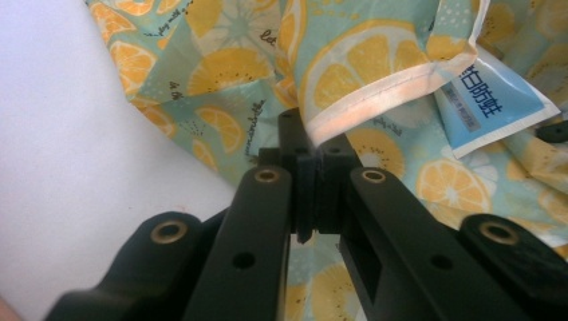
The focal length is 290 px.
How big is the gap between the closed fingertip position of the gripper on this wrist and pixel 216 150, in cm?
8.7

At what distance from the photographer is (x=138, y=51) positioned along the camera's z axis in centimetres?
19.5

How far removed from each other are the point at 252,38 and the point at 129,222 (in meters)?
0.131

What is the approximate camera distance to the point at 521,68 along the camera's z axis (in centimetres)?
20.3

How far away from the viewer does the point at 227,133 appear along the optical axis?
0.591ft

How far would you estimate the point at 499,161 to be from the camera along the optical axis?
205 mm

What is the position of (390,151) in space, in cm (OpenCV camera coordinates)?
(7.2, -0.6, 19.8)

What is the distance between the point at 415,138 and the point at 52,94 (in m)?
0.251

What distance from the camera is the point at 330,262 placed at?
0.160 metres

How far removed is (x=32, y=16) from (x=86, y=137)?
115mm

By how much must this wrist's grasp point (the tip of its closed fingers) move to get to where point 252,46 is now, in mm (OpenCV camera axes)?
(-24, -64, 66)

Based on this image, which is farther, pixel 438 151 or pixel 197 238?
pixel 438 151

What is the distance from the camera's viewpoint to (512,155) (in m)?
0.205

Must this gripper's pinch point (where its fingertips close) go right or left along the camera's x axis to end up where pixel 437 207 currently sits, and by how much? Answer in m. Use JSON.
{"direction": "right", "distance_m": 0.095}

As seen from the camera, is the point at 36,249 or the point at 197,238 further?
the point at 36,249

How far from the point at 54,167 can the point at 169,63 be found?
3.78 inches

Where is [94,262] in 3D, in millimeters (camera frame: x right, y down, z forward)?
(-105, 57, 160)

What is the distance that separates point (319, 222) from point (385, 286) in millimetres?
34

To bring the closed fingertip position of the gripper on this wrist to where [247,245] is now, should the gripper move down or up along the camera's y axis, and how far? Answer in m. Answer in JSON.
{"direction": "down", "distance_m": 0.021}

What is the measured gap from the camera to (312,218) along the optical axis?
9.2 cm

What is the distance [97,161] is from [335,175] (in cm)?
16.2

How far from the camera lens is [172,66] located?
0.171 meters

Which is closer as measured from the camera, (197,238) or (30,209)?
(197,238)

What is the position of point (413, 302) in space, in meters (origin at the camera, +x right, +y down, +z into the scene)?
(0.022, 0.024, 0.049)

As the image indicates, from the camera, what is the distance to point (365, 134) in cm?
19.9
